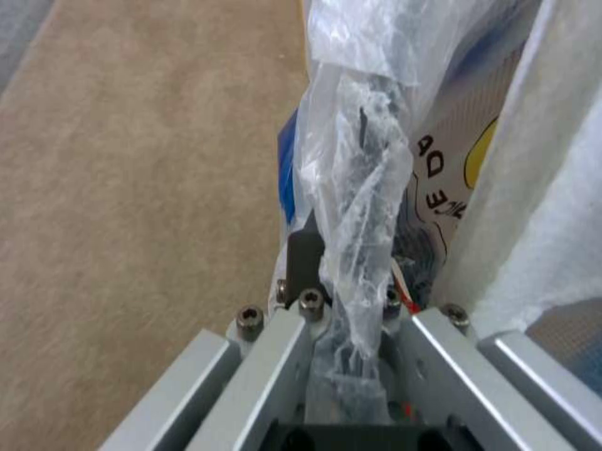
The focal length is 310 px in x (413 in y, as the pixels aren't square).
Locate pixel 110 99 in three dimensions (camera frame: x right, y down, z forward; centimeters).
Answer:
(-35.1, -17.7, 55.3)

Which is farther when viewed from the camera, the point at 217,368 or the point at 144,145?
the point at 144,145

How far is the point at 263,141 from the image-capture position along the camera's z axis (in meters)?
0.571

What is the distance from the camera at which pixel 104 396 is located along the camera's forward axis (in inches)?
13.63

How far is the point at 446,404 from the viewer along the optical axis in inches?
3.06

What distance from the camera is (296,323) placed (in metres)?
0.088

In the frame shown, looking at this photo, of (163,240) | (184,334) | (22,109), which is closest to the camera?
(184,334)

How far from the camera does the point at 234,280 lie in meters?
0.438

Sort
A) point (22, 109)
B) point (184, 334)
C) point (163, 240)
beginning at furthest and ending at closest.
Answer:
point (22, 109) > point (163, 240) > point (184, 334)

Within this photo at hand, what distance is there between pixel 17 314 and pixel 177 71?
417 millimetres

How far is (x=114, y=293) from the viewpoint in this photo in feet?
1.314

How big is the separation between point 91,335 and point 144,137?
0.268 meters

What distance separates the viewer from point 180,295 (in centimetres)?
41.4

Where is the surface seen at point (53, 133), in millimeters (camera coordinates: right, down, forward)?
(-411, -118, 498)

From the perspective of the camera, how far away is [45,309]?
376 mm

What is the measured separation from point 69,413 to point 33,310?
116mm

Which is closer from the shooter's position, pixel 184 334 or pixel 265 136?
pixel 184 334

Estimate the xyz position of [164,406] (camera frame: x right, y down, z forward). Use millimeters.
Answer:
(-30, 29, 66)

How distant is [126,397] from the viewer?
35.1 centimetres

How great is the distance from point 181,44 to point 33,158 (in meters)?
0.331

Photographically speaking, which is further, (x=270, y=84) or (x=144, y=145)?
(x=270, y=84)

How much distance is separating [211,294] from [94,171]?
0.825 feet

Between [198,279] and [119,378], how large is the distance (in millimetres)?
128
